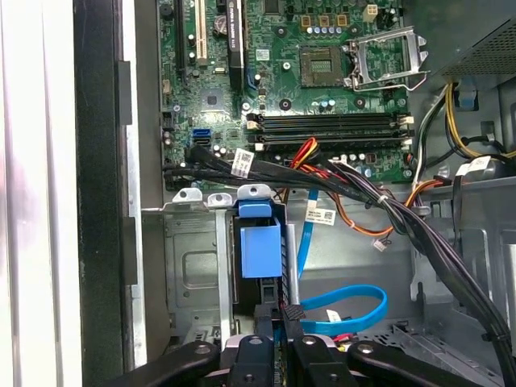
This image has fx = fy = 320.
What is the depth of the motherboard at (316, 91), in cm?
31.3
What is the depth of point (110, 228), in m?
0.145
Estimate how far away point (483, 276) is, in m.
0.233
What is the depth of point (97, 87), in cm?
14.8
